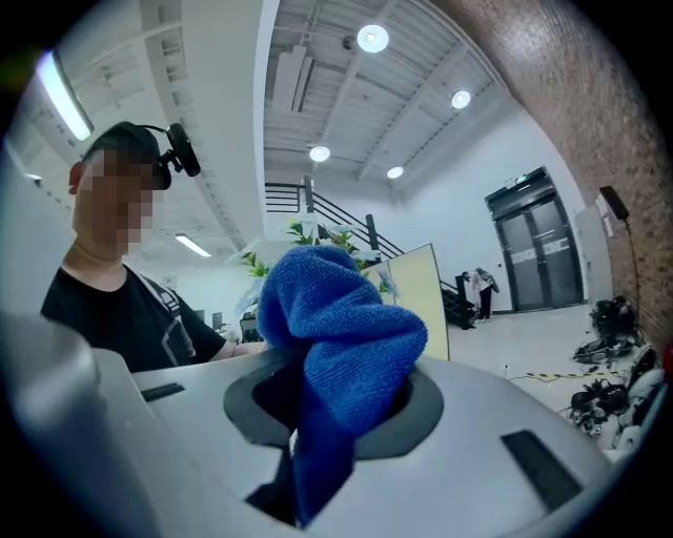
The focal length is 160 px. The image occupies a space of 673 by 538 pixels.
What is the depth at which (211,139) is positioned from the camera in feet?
2.700

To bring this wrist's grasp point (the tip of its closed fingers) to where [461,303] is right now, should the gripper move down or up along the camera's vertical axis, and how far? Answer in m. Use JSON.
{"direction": "down", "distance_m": 0.873}

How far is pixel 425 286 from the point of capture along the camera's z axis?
2109 millimetres

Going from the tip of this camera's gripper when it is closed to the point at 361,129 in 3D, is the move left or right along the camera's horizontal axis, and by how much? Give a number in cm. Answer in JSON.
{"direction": "right", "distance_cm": 78.3}

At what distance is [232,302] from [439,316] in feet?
14.629

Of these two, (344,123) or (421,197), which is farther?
(421,197)

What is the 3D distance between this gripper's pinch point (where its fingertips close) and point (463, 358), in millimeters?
3111

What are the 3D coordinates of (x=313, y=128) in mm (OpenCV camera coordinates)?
(-681, -4103, 3880)

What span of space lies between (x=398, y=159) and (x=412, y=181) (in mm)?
1061

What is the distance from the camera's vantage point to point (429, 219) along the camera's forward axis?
519.1cm

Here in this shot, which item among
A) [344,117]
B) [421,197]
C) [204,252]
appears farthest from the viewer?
[421,197]

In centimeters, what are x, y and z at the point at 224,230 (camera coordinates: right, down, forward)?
(-212.8, -64.8, 261.3)

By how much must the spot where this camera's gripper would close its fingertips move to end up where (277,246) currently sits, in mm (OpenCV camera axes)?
(-1296, -455, 3232)

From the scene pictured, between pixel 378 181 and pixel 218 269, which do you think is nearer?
pixel 218 269

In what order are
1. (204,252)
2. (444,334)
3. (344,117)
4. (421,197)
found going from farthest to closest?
(421,197) > (344,117) > (204,252) > (444,334)

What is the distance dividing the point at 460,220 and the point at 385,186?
3488 mm

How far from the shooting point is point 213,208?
2043mm

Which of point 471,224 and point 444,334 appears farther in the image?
point 471,224

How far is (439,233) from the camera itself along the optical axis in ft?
16.060

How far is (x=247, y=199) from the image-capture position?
1659 mm

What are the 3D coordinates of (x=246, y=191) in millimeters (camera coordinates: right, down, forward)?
(-1000, -813, 1535)

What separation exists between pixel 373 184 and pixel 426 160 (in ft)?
7.521

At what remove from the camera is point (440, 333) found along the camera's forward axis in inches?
73.27

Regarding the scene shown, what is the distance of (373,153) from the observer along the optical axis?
4.851 metres

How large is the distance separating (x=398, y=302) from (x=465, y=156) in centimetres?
506.4

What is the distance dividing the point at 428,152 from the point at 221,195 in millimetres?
6472

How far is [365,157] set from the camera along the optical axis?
5200 millimetres
